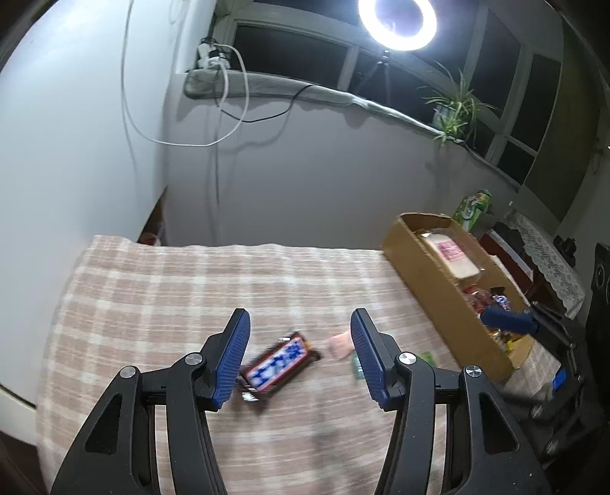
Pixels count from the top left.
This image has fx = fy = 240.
As the crow flies, the green carton near (473, 203) to the cardboard box near (431, 274) is 793 millimeters.
The distance from the camera to the potted plant near (453, 110) is 515 millimeters.
Measured from the camera, the cardboard box near (431, 274) is 240 millimeters away.
Point (153, 225) is at a depth of 591 millimeters.
From where the picture was taken, the green carton near (473, 203) is about 757 millimeters away.
Measured from the camera, the tablecloth near (171, 289) is 200 millimeters away.
Measured from the camera, the farther of point (384, 205) and point (396, 366) is point (384, 205).
Between point (212, 76) and point (442, 133), the one that comes first in depth is point (212, 76).
